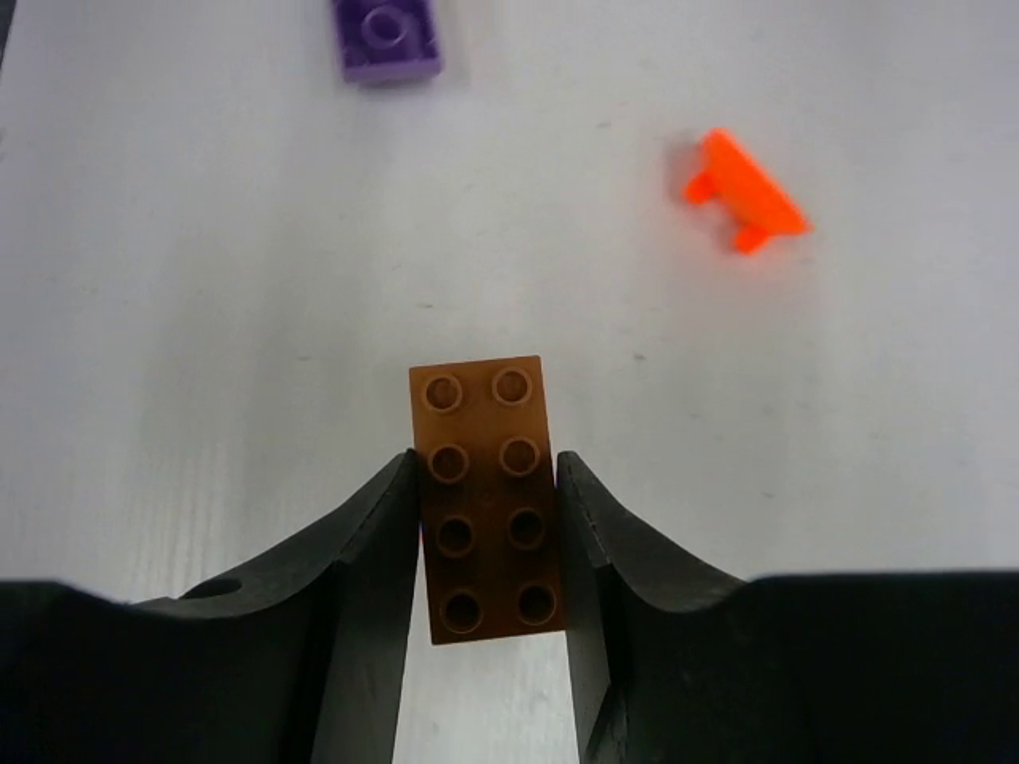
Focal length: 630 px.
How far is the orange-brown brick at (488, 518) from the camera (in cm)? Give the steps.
Actual size: about 6.1 cm
Edges: (475, 361), (499, 635)
Size in pixels = sqrt((499 - 475)^2 + (635 - 361)^2) = 275 px
Distance from the camera = focal length * actual size / size in pixels = 630 * 6.1 / 275 = 14.0 cm
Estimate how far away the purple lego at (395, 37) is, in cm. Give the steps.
Actual size: about 2.9 cm
Edges: (342, 42), (435, 34)
Size in pixels = sqrt((435 - 342)^2 + (42 - 34)^2) = 93 px
Distance from the camera = focal length * actual size / size in pixels = 630 * 2.9 / 93 = 19.6 cm
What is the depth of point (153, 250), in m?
0.199
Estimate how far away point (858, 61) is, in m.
0.242
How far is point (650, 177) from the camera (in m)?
0.223
